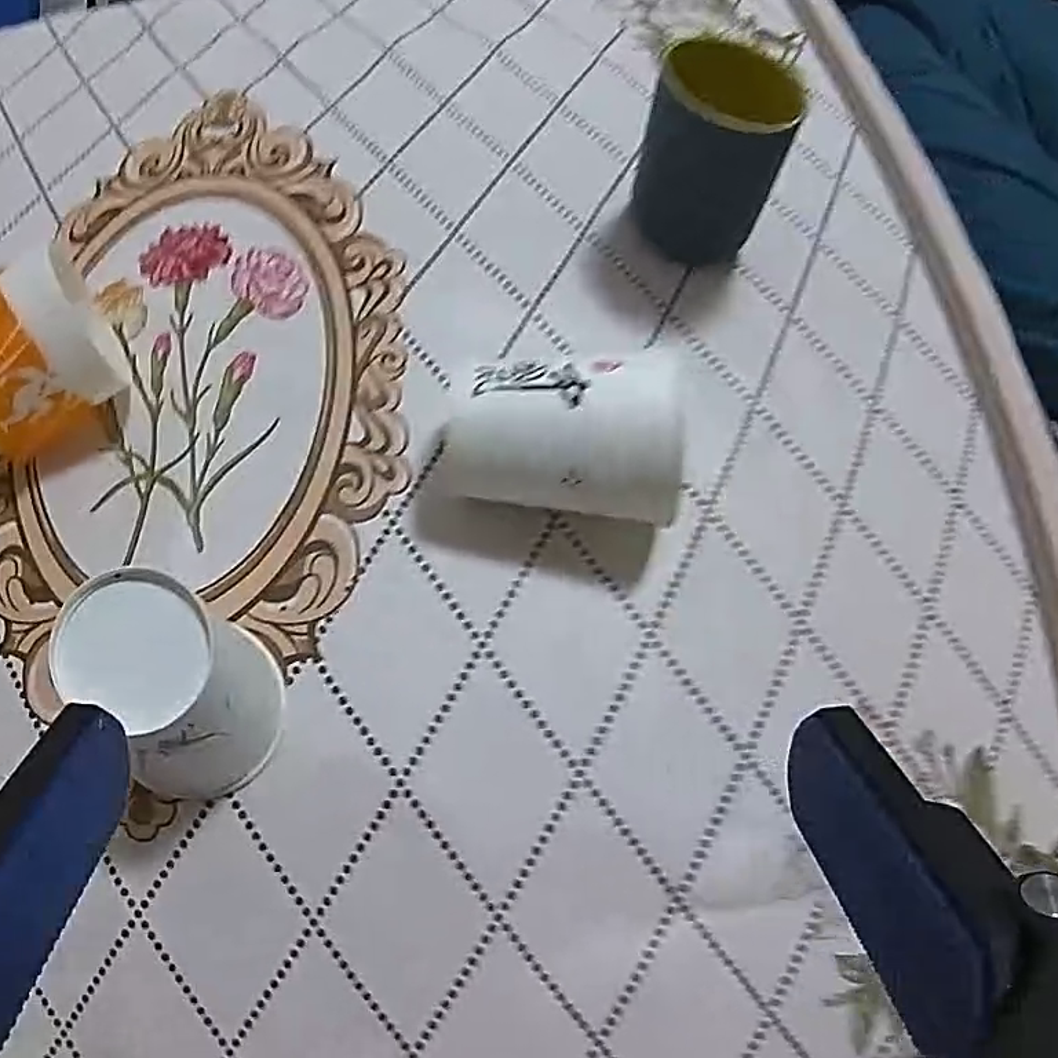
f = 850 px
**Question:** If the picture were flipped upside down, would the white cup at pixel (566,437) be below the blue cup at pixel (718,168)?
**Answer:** No.

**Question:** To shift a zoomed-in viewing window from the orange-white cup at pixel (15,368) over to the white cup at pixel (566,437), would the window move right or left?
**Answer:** Right.

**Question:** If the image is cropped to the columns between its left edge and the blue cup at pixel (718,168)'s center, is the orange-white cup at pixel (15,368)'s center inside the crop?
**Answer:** Yes.

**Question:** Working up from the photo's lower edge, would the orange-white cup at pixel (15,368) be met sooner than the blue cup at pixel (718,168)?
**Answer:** Yes.

